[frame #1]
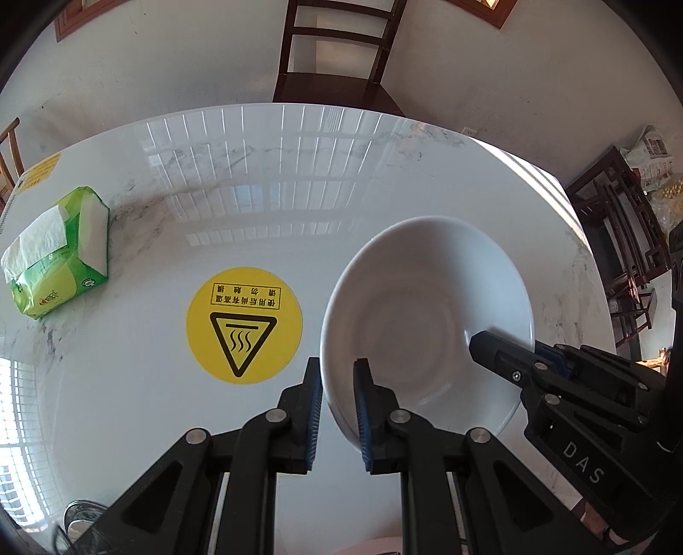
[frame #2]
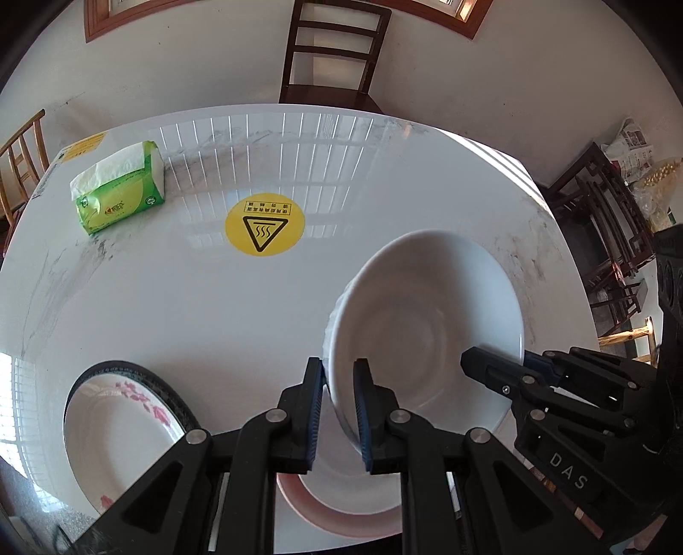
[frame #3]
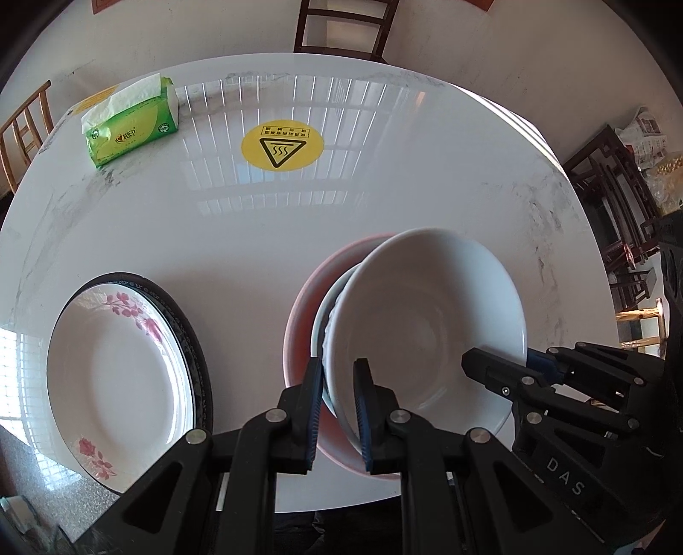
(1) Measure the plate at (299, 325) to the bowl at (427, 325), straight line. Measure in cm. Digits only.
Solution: 8.0
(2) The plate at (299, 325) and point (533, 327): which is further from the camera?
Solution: point (533, 327)
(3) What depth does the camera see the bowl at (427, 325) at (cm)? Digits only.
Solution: 15.8
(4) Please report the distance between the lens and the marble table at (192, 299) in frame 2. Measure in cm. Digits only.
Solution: 25.1
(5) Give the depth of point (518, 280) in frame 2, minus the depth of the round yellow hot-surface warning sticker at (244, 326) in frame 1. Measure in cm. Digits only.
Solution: 15.8
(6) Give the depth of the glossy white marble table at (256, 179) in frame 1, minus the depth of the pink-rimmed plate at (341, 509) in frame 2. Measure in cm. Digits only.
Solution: 11.0
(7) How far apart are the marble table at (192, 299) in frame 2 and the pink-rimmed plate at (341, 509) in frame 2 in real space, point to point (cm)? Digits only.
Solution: 24.3
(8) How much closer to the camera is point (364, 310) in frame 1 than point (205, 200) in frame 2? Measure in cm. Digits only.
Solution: 16.0
